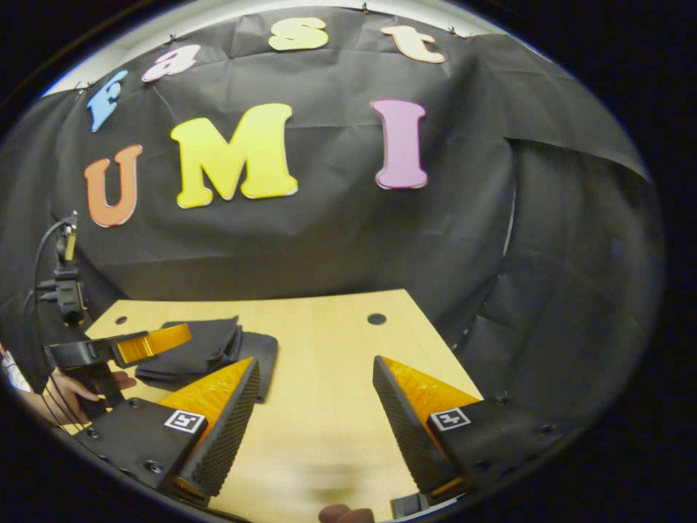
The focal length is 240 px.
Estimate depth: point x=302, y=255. 0.652 meters from the camera.
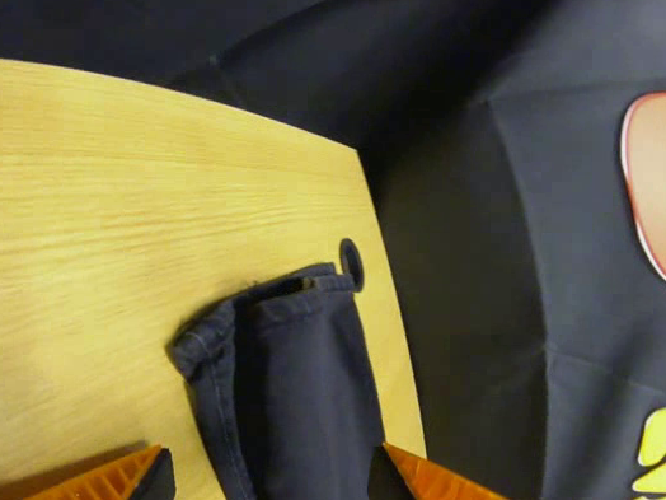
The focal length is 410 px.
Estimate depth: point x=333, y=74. 0.513 meters from the camera.
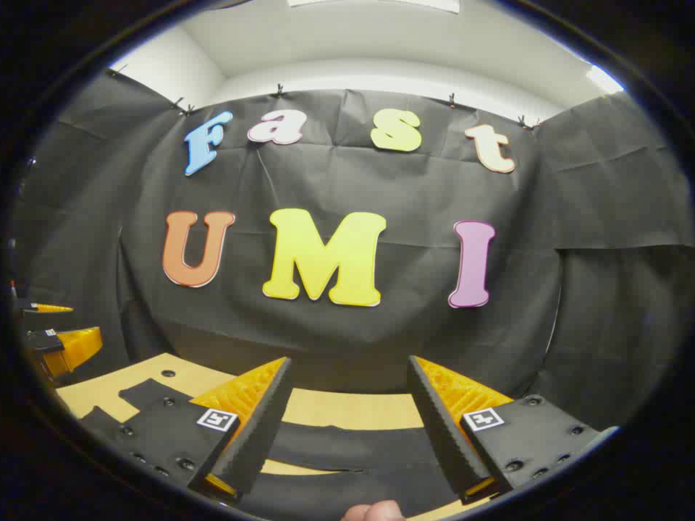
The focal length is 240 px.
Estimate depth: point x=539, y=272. 0.674 meters from the camera.
